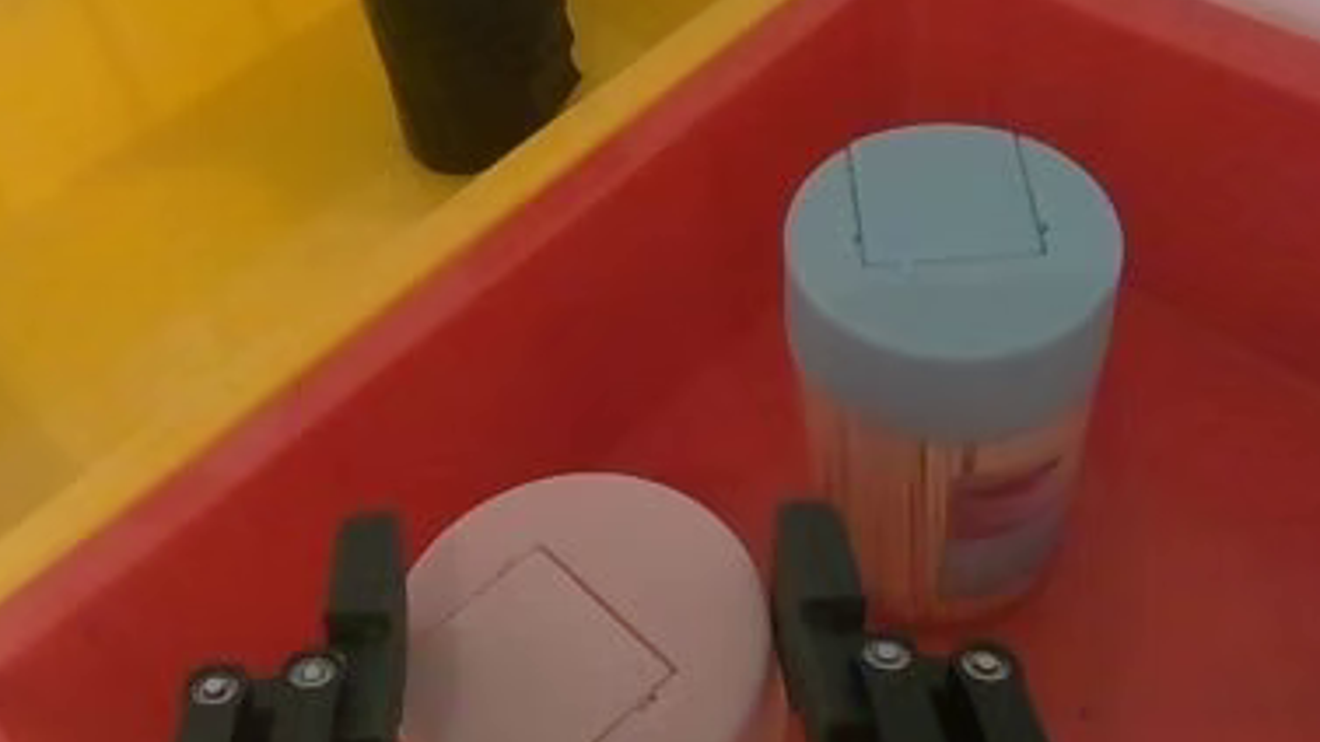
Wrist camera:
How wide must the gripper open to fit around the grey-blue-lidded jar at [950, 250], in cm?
4.3 cm
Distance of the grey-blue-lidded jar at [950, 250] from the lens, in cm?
20.3 cm
